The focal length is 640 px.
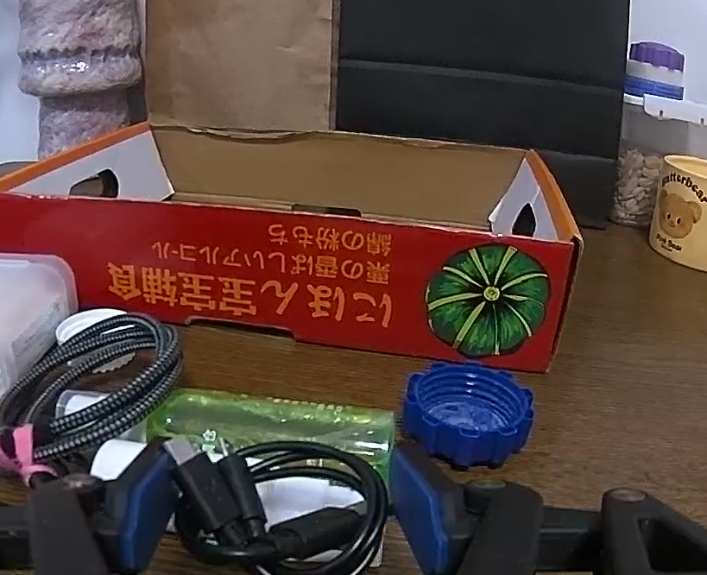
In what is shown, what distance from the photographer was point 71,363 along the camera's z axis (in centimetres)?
27.5

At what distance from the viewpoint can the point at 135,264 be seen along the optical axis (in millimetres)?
334

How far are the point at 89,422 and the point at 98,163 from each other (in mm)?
305

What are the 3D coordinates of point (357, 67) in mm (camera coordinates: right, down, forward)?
(6, -196, 550)

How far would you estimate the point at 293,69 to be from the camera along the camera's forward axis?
598mm

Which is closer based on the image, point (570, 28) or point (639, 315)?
point (639, 315)

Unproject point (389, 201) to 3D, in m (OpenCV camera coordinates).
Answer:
(0.031, -0.072, 0.534)

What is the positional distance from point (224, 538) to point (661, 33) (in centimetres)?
67.9

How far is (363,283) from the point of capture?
1.037 ft

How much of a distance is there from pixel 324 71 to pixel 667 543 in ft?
1.896

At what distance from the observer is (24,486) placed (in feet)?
0.700

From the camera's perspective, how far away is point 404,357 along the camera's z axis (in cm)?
32.9

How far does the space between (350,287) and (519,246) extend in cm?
8.5

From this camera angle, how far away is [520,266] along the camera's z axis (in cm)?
29.9

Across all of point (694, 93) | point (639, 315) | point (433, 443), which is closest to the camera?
point (433, 443)

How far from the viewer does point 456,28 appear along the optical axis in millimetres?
527

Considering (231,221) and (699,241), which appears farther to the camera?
(699,241)

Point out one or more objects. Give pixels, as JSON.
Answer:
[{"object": "coiled black cable", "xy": [285, 516]}]
